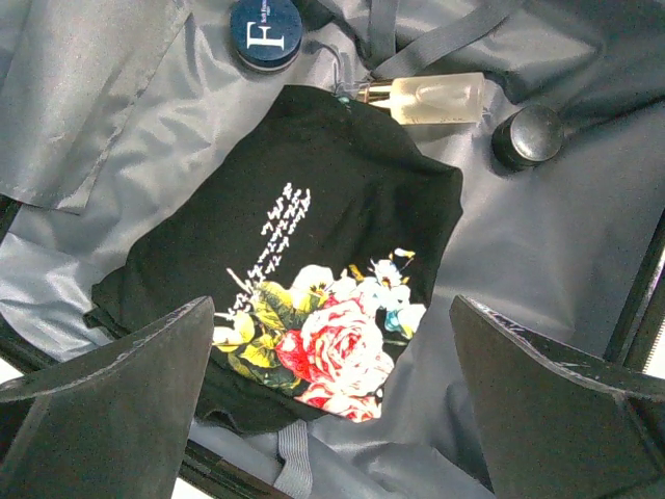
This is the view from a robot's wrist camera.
Q: Gripper's trailing side when heading for the pale bottle seen at x=436, y=99, camera view: right or left?
A: left
Q: Shifting the gripper to the camera's left: is that moving closer to the black round cap seen at x=528, y=135?
A: no
